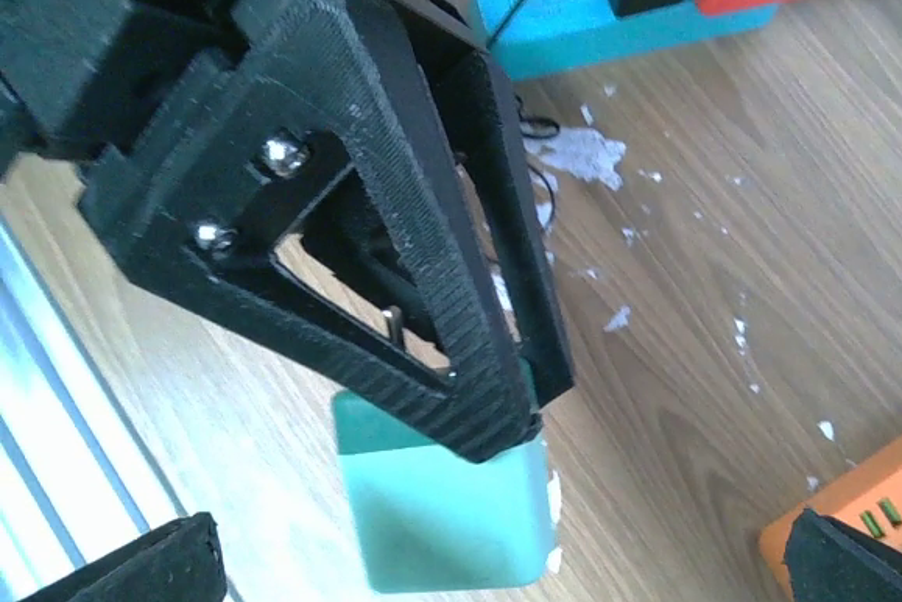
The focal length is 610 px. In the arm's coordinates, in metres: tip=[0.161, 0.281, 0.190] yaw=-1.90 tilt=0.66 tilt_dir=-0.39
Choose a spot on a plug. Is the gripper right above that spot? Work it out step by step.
Plug: at (444, 512)
Where the gripper would land: (497, 534)
Error right in the image ≈ -0.011 m
Error up in the image ≈ 0.004 m
Image right, in the arm's axes = (cos(yaw), sin(yaw)) = (cos(-1.90), sin(-1.90)) = (-0.323, -0.946)
Image up, in the arm's axes = (-sin(yaw), cos(yaw)) = (0.946, -0.323)
Move = error right × image right + error up × image up = -0.011 × (-0.323, -0.946) + 0.004 × (0.946, -0.323) = (0.007, 0.009) m
Goal = tip + move = (0.161, 0.281) + (0.007, 0.009) = (0.168, 0.290) m
Length of the move = √(0.007² + 0.009²) = 0.011 m
Lined up (within 0.02 m)? 0.011 < 0.02, so yes
